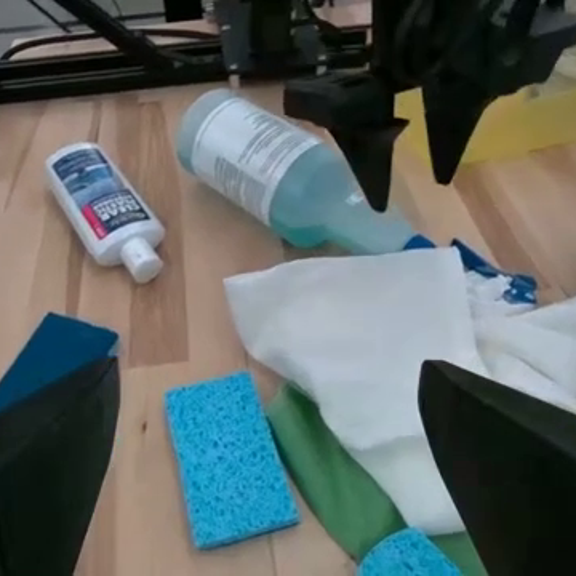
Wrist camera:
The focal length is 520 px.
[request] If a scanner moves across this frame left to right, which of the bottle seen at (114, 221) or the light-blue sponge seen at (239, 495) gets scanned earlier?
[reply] The bottle
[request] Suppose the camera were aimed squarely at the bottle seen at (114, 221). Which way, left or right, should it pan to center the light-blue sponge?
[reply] Right
